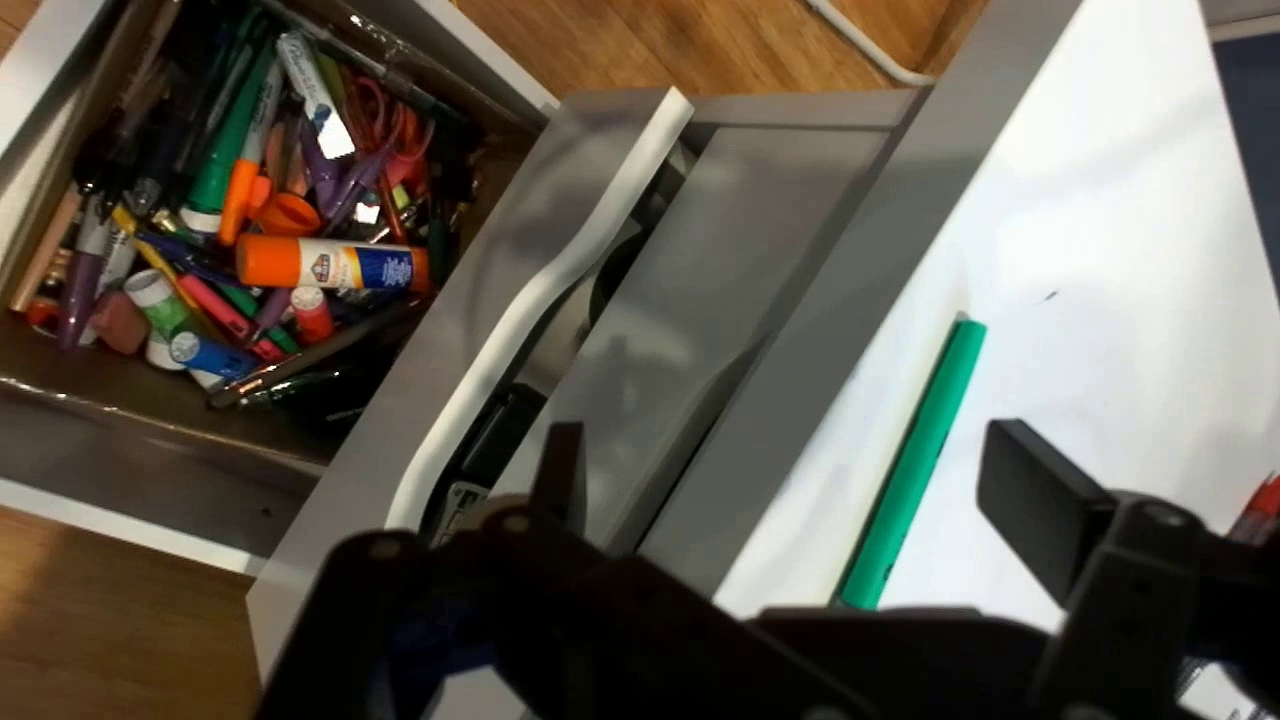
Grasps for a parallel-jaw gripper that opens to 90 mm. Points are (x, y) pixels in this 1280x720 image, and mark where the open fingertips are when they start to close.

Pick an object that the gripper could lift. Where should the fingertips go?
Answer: [[848, 507], [913, 528]]

